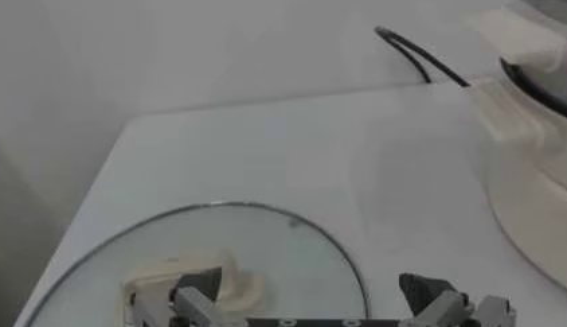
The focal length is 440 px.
**Question:** Camera-to-point (215,10) range? [centimetres]
**Answer:** 59.0

**Question:** Find the depth of point (419,205). [centimetres]
**Answer:** 44.4

**Question:** Is point (281,288) or point (286,0) the nearer one?
**Answer:** point (281,288)

**Question:** More than 20 centimetres between the camera and point (216,224)?
**Answer:** Yes

**Question:** Checking: how far is point (513,71) from my camera right now? [centimetres]
**Answer:** 33.6

**Question:** Is point (81,27) less than 80 centimetres from the camera?
**Answer:** Yes

**Question:** If you measured straight from point (513,71) to point (215,10) with a ruler, what would you get? [centimetres]
**Answer:** 39.1

